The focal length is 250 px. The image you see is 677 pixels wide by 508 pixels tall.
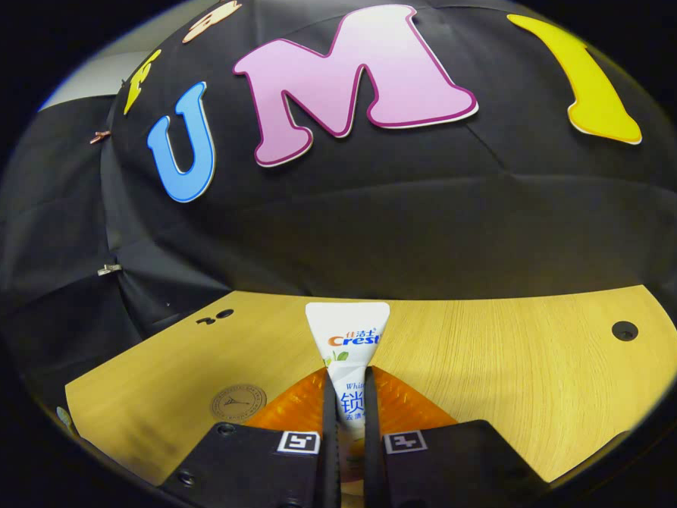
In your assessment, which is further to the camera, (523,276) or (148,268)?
(148,268)

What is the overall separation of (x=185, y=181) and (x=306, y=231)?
1.168 feet

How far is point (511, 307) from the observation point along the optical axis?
0.30 metres

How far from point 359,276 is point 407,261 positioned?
0.10 m

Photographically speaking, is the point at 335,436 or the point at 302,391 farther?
the point at 302,391

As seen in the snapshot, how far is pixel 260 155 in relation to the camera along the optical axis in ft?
1.24

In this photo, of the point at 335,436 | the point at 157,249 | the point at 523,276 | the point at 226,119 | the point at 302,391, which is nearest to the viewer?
the point at 335,436

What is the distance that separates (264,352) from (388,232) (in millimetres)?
305

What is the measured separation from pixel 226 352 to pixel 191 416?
0.18 metres

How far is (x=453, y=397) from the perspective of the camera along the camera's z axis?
0.624 ft

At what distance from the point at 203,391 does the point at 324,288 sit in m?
0.33

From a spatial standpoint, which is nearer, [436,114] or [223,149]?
[436,114]

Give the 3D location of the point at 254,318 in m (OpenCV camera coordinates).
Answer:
(-0.193, 0.165, 0.518)

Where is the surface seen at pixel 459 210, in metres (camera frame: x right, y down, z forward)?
(0.163, -0.068, 0.297)

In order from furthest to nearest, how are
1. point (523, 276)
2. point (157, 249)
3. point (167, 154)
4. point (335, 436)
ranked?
point (157, 249), point (167, 154), point (523, 276), point (335, 436)

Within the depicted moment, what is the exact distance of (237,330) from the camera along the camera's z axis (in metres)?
0.48

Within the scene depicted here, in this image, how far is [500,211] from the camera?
271 mm

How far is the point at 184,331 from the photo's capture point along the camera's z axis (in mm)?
521

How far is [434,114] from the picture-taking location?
9.73 inches

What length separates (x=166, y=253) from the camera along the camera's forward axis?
0.65m

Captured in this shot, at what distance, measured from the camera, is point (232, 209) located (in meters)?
0.47

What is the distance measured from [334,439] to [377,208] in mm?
327

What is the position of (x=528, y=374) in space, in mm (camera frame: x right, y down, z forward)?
(205, 148, 171)
